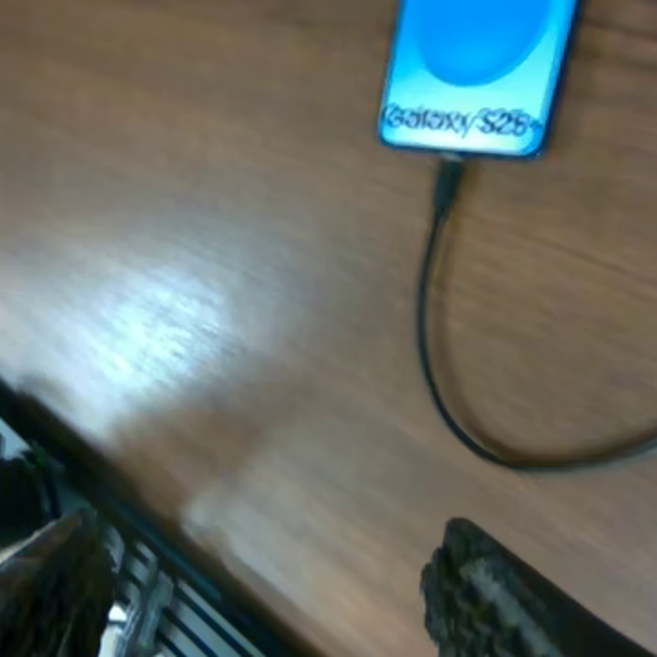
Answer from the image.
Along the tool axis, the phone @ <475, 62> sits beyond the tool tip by 198mm.
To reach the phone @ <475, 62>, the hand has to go right.
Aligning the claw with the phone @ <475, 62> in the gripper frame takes 83mm to the right and 69mm up.
